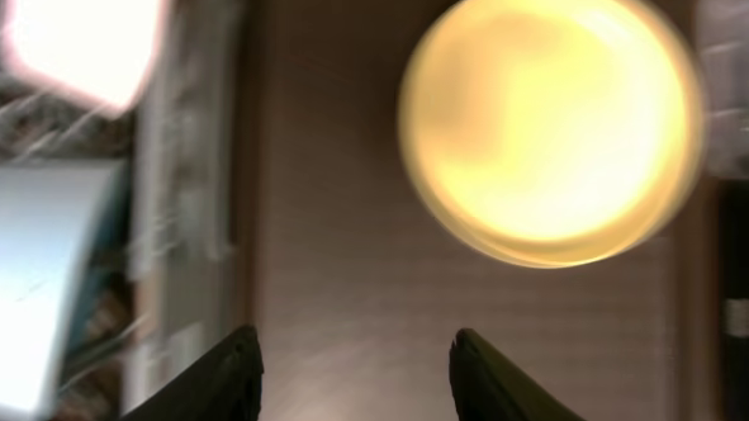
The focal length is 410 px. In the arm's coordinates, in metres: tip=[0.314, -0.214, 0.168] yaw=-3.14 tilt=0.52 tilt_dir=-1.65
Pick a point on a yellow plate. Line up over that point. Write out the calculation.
Yellow plate: pixel (551, 99)
Going straight down, the gripper lands at: (342, 270)
Error right in the picture ≈ 0.138 m
Error up in the picture ≈ 0.114 m
Picture right, in the arm's axes = (cos(yaw), sin(yaw)) = (cos(-3.14), sin(-3.14)) = (-1.000, -0.002)
Picture up, in the arm's axes = (-sin(yaw), cos(yaw)) = (0.002, -1.000)
Move = error right × picture right + error up × picture up = 0.138 × (-1.000, -0.002) + 0.114 × (0.002, -1.000) = (-0.138, -0.114) m
New position = tip + move = (0.314, -0.214) + (-0.138, -0.114) = (0.176, -0.328) m
Distance to move = √((-0.138)² + (-0.114)²) = 0.179 m
Lined up before the move (within 0.02 m)? 0.179 ≥ 0.02, so no
